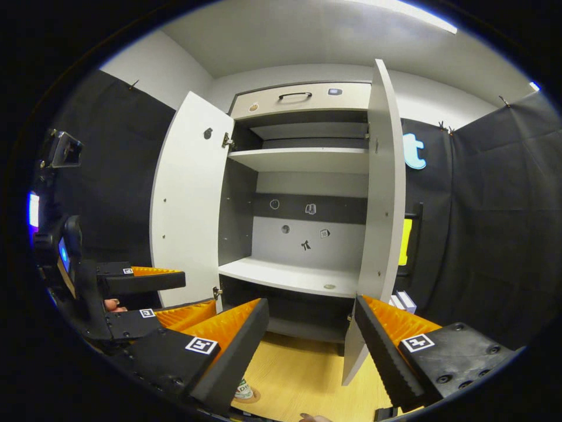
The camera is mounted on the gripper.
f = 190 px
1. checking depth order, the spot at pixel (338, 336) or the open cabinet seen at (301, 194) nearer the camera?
spot at pixel (338, 336)
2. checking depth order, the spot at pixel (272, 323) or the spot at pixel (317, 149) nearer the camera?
spot at pixel (317, 149)
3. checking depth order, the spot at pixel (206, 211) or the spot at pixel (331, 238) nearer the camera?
spot at pixel (206, 211)
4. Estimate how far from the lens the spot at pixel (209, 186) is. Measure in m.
0.554
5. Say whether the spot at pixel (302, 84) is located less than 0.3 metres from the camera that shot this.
No.
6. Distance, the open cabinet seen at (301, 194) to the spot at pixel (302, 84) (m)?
0.507
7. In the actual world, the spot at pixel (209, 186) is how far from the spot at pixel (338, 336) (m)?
0.738
